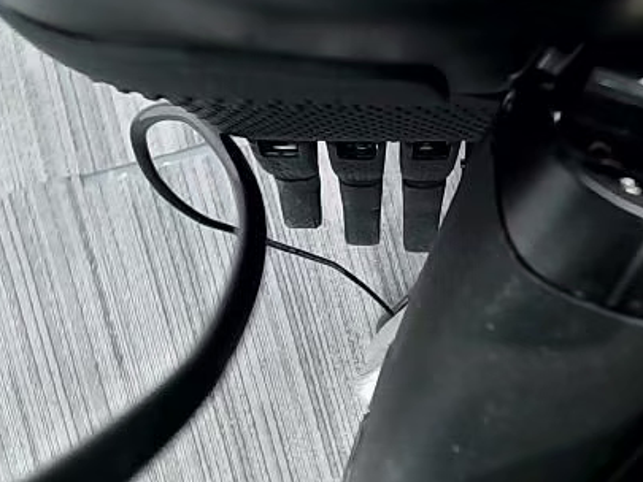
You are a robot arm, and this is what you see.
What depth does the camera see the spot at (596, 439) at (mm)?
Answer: 69 mm
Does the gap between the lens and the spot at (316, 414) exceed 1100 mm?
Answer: no
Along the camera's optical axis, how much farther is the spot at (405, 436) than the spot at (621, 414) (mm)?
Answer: 22 mm
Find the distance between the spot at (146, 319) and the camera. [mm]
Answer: 647 mm
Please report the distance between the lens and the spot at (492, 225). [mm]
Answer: 63 mm
